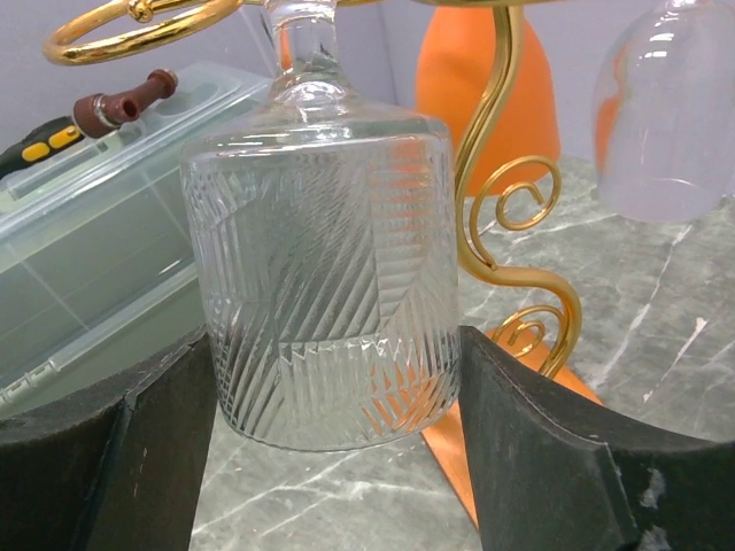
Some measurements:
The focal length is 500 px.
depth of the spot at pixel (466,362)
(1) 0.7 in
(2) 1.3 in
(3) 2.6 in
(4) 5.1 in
4

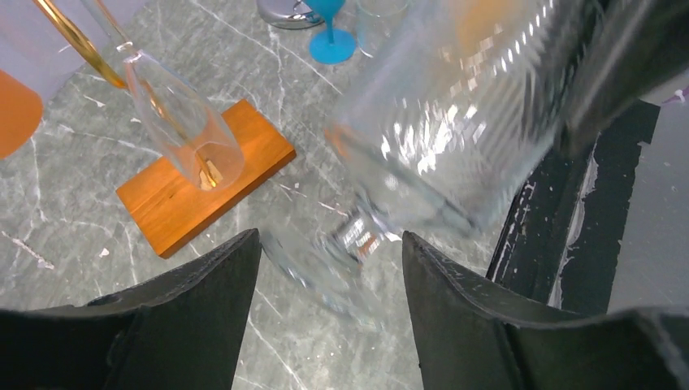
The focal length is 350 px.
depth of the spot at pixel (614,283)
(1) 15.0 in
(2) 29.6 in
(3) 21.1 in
1

